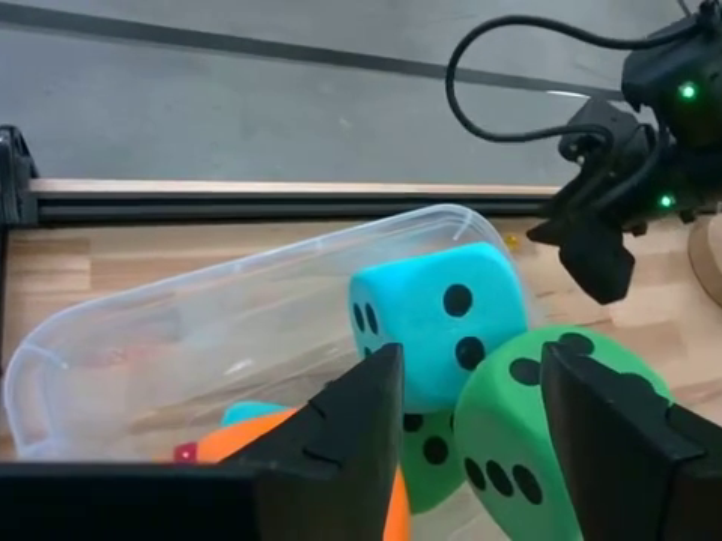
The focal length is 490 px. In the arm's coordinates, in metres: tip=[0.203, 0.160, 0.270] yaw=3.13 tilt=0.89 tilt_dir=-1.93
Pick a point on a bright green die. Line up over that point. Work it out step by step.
Bright green die: at (504, 442)
Spot straight below the gripper: (294, 471)
Error right in the picture: about 0.059 m
Error up in the picture: about -0.003 m
Picture right, in the arm's axes = (cos(yaw), sin(yaw)) = (cos(3.13), sin(3.13)) = (-1.000, 0.012)
Picture up, in the arm's axes = (-sin(yaw), cos(yaw)) = (-0.012, -1.000)
Move = error right * picture right + error up * picture up = 0.059 * (-1.000, 0.012) + (-0.003) * (-0.012, -1.000) = (-0.059, 0.004) m
Goal = tip + move = (0.203, 0.160) + (-0.059, 0.004) = (0.144, 0.164) m
Distance to move = sqrt((-0.059)^2 + 0.004^2) = 0.059 m
Already lined up (within 0.02 m)? 0.059 >= 0.02, so no
